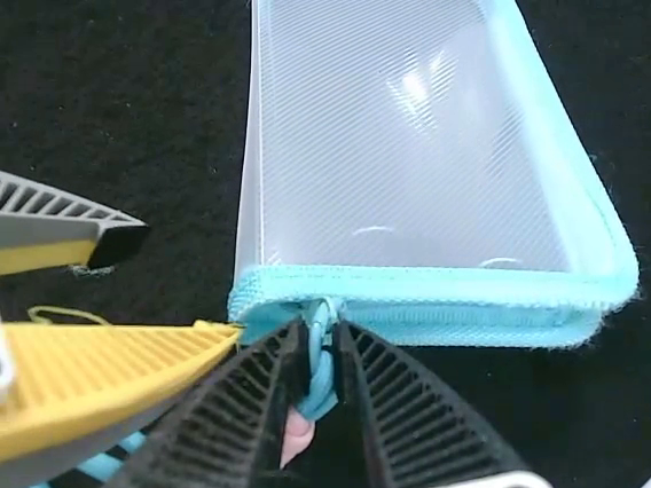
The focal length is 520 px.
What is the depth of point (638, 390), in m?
0.21
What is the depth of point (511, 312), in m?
0.17
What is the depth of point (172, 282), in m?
0.21
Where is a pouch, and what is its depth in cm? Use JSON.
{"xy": [401, 172], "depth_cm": 23.2}
